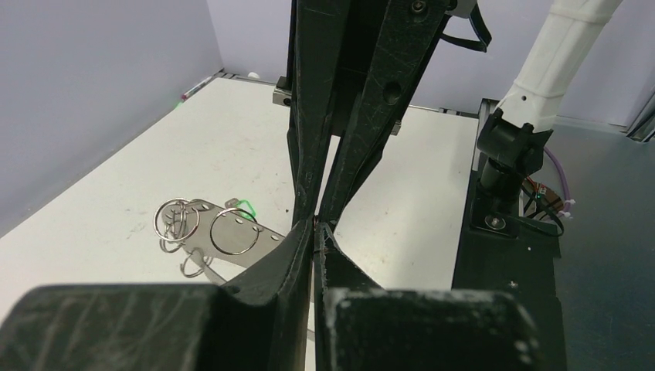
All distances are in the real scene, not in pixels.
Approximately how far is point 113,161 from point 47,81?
0.18 meters

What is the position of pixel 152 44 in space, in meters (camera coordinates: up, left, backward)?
(0.343, 0.409, -0.783)

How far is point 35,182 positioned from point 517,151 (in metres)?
0.84

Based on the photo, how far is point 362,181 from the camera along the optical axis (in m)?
0.17

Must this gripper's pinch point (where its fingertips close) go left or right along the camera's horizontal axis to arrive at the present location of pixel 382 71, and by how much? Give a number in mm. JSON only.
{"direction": "right", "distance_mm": 29}

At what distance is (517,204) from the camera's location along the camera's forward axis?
54.7 centimetres

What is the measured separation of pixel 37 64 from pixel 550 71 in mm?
806

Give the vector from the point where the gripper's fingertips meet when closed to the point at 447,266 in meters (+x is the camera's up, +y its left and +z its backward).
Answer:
(-0.093, -0.180, -0.328)

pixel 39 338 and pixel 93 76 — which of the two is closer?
pixel 39 338

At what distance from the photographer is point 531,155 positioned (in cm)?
46.9

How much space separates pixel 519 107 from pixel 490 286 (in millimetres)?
245

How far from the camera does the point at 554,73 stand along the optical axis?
1.343 feet

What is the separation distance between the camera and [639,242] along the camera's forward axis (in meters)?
0.49

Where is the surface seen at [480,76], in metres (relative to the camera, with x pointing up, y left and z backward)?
(0.253, -0.347, -0.746)

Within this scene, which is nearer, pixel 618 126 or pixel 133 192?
pixel 133 192

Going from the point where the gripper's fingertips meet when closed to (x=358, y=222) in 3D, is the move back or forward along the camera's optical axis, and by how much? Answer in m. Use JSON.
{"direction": "forward", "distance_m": 0.395}

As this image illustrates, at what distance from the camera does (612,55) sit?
2.055 feet

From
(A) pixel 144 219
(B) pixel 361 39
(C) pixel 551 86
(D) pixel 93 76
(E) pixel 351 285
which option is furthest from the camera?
(D) pixel 93 76

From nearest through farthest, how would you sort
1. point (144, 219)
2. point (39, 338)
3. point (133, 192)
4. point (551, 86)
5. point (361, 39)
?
point (39, 338)
point (361, 39)
point (551, 86)
point (144, 219)
point (133, 192)

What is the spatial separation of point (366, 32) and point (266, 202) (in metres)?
0.47

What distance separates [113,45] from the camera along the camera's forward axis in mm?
695

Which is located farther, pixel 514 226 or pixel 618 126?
pixel 618 126

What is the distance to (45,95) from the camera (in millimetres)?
604

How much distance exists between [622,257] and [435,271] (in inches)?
10.69

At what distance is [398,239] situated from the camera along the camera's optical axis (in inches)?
20.27

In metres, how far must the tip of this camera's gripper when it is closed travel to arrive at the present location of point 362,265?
0.35

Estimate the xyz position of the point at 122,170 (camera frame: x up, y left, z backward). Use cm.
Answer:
(3.9, 41.2, -67.3)
